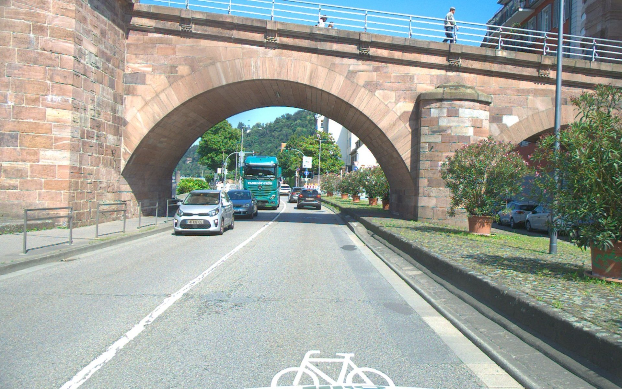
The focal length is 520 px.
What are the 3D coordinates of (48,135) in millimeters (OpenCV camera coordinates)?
(-8225, -1632, 16059)

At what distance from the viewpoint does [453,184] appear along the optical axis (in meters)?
15.9

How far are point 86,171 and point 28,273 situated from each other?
29.2ft

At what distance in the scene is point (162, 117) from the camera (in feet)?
68.2

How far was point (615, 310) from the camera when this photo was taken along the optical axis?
5166 mm

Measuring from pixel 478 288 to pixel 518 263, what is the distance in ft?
6.49

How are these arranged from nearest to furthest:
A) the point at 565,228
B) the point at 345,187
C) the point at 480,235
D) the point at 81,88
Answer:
the point at 565,228 < the point at 480,235 < the point at 81,88 < the point at 345,187

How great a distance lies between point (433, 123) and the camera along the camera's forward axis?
779 inches

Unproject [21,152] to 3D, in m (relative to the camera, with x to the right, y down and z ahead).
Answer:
(-8.86, -1.11, 15.73)

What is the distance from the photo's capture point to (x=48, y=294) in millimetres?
7460

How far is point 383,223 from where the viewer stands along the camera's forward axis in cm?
1842

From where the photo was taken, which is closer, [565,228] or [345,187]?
[565,228]

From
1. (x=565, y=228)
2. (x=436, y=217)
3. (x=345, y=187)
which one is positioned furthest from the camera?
(x=345, y=187)

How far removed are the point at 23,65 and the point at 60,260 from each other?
7.41 metres

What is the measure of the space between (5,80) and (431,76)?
14820 millimetres

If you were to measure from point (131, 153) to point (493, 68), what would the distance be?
48.1 ft

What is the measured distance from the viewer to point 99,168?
1866 cm

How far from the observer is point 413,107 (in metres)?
20.7

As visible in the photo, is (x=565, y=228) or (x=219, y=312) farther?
(x=565, y=228)

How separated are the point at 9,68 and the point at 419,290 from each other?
13924 millimetres

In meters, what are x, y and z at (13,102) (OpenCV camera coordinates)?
(-9.07, -2.54, 15.65)

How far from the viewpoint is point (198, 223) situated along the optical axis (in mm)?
17473

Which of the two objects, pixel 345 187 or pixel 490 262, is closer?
pixel 490 262
